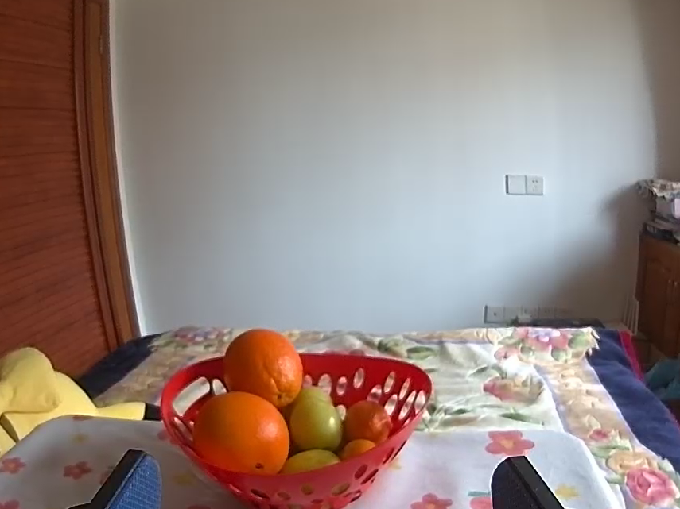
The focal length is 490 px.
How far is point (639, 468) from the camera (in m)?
0.773
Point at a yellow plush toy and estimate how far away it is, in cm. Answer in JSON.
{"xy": [27, 395], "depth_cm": 75.1}
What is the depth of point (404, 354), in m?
1.383
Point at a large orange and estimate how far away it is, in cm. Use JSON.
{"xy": [261, 362], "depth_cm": 45.4}
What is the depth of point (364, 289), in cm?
228.6
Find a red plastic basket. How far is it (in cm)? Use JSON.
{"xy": [354, 376], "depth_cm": 52.8}
